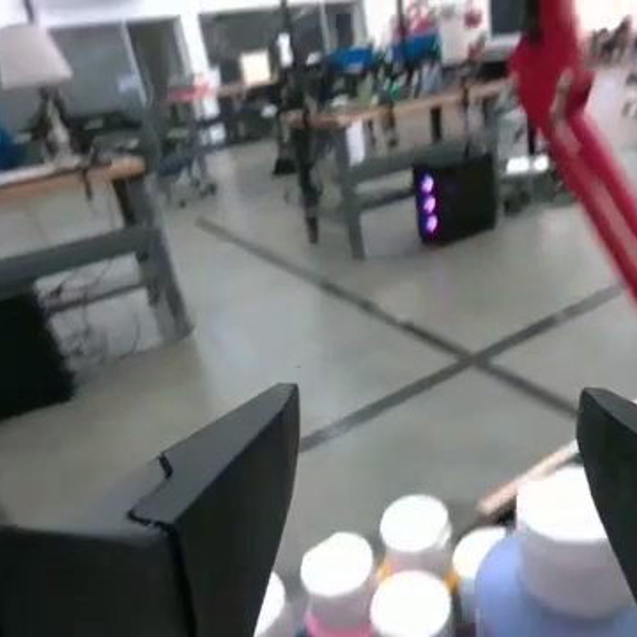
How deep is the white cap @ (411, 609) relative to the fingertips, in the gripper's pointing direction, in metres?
0.046
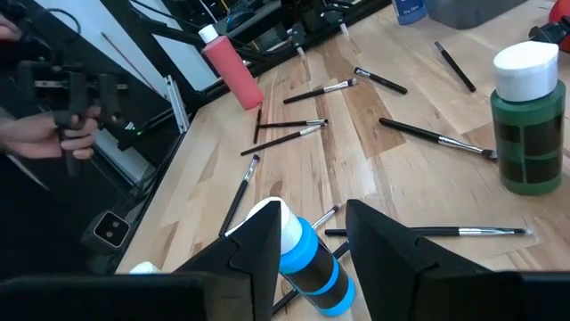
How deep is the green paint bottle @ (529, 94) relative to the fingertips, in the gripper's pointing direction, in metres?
0.063
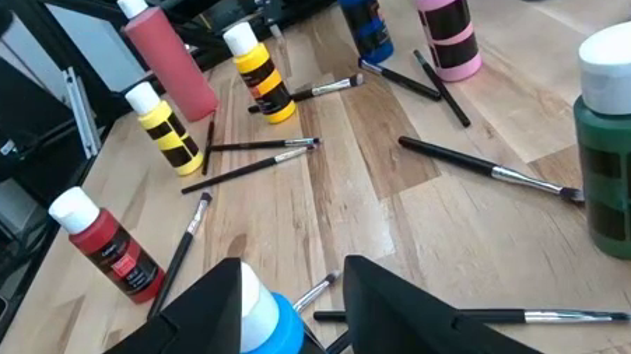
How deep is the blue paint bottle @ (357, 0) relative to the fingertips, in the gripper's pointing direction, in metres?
0.357
